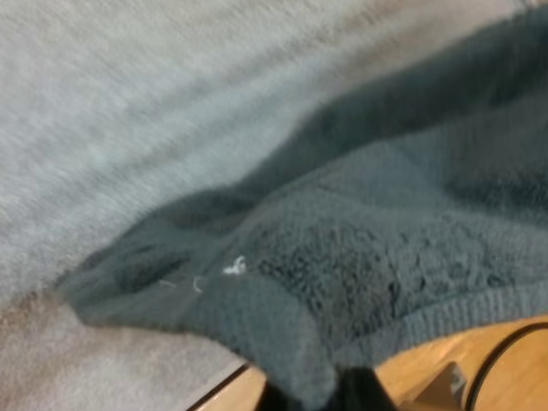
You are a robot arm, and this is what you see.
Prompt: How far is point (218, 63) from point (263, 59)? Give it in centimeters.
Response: 3.5

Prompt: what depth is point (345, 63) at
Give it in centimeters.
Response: 45.3

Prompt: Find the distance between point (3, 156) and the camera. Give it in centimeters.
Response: 33.8

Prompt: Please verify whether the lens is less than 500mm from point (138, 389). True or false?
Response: true

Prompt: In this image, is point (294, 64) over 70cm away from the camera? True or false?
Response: false

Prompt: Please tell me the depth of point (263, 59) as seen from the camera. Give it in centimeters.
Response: 41.9

